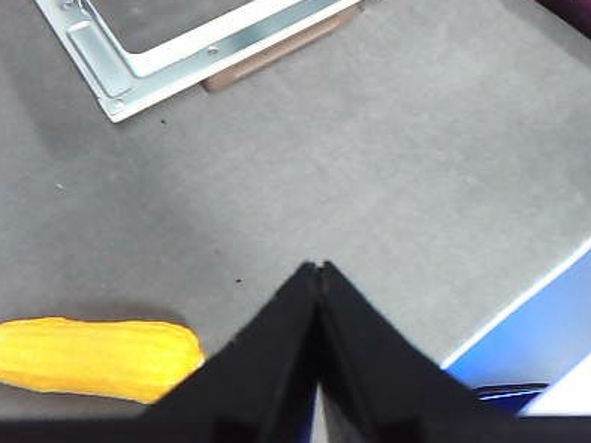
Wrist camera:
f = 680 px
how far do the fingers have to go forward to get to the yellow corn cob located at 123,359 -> 21.8cm
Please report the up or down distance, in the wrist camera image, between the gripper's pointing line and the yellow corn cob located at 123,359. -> 18.0cm down
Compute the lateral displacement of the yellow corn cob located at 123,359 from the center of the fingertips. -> 11.2cm to the left
